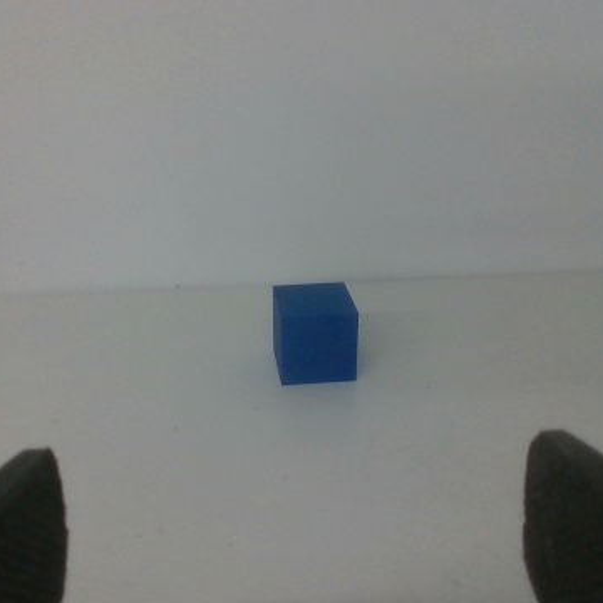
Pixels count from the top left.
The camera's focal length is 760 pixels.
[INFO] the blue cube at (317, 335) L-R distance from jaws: right by 2 cm
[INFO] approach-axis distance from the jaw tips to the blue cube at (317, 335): 35 cm
